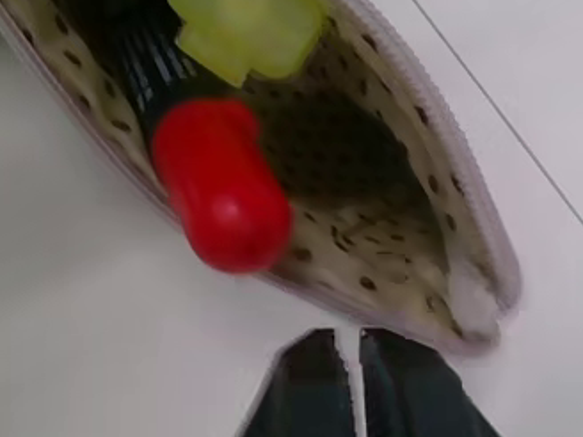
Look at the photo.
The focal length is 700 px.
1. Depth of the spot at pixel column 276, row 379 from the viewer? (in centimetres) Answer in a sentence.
The estimated depth of the spot at pixel column 276, row 379 from the camera is 8.0 centimetres.
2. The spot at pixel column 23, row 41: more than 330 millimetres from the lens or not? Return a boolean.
false
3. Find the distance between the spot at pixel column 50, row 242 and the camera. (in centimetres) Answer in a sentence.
The spot at pixel column 50, row 242 has a depth from the camera of 18.5 centimetres.
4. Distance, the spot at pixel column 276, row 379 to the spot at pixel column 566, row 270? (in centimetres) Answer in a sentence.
Between the spot at pixel column 276, row 379 and the spot at pixel column 566, row 270, the distance is 21.5 centimetres.
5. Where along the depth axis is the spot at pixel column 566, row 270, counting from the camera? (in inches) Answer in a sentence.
The distance between the lens and the spot at pixel column 566, row 270 is 10.5 inches.
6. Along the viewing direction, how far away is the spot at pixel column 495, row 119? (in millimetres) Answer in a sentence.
From the viewpoint of this photo, the spot at pixel column 495, row 119 is 280 millimetres away.
